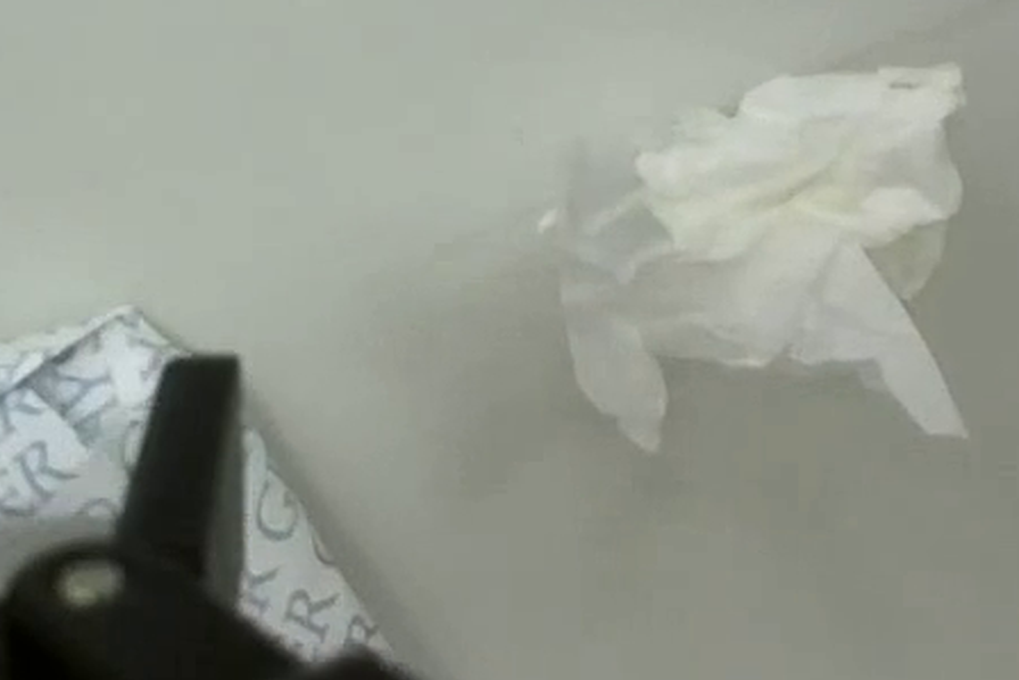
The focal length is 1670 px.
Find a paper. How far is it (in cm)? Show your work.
Location: (751, 239)
Endpoints: (562, 268), (939, 251)
Span in pixels = √((939 - 562)² + (268 - 251)²) = 377 px
True span ≈ 7.1 cm
Distance = focal length × true span / span in pixels = 1670 × 7.1 / 377 = 31.5 cm
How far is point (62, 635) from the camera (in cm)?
10.8
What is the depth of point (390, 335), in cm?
36.5
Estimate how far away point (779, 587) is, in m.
0.406
